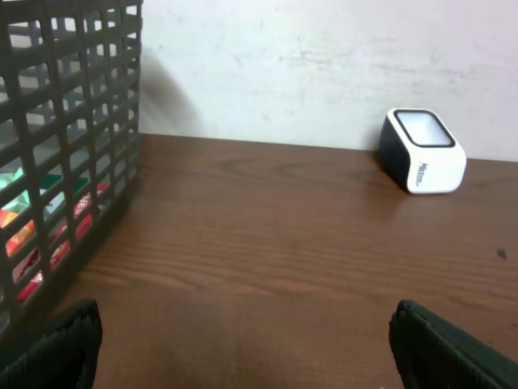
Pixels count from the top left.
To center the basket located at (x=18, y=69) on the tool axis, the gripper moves 125 millimetres left and 50 millimetres up.
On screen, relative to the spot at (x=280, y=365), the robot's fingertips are higher.
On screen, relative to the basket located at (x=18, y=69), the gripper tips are lower.
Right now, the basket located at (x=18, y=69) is 190 millimetres from the gripper tips.
